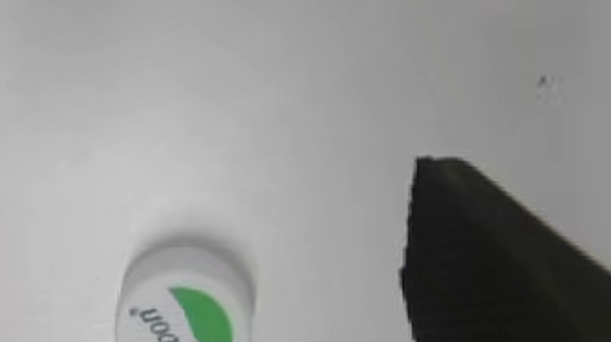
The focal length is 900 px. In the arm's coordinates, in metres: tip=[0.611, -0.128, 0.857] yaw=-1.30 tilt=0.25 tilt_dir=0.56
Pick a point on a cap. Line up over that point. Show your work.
Cap: pixel (185, 315)
Going straight down, the gripper lands at: (199, 91)
Offset right in the image ≈ -0.003 m
Offset up in the image ≈ -0.048 m
Image right, in the arm's axes = (cos(yaw), sin(yaw)) = (cos(-1.30), sin(-1.30)) = (0.267, -0.964)
Image up, in the arm's axes = (-sin(yaw), cos(yaw)) = (0.964, 0.267)
Move = offset right × image right + offset up × image up = -0.003 × (0.267, -0.964) + (-0.048) × (0.964, 0.267) = (-0.047, -0.010) m
Target = tip + move = (0.611, -0.128) + (-0.047, -0.010) = (0.564, -0.138) m
Length of the move = √((-0.047)² + (-0.010)²) = 0.048 m
Lined up before the move (within 0.02 m)? 0.048 ≥ 0.02, so no
